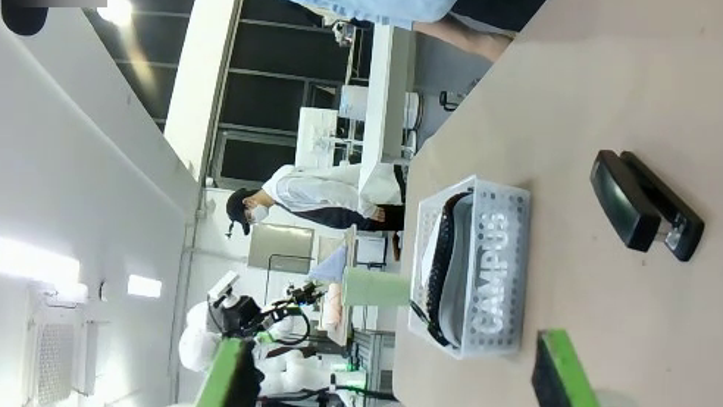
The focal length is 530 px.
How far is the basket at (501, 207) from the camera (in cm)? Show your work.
True size ≈ 20.5 cm
Edges: (462, 358), (476, 178)
Size in pixels = √((476 - 462)² + (358 - 178)²) = 181 px
Depth = focal length × true size / size in pixels = 530 × 20.5 / 181 = 60.0 cm
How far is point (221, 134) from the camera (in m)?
5.82
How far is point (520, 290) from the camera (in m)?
0.60
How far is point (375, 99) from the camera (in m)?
2.33
